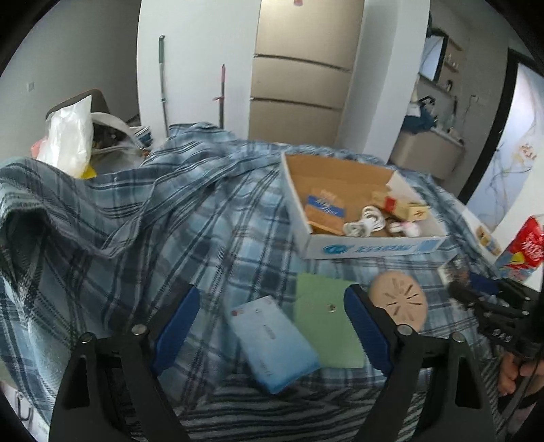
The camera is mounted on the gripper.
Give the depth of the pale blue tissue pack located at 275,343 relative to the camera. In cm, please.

12.9

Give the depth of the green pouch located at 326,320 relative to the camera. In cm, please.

17.3

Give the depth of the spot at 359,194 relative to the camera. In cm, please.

34.2

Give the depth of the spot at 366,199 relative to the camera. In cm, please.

33.6

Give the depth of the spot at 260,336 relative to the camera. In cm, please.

13.5

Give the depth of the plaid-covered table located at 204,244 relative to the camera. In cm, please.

23.0

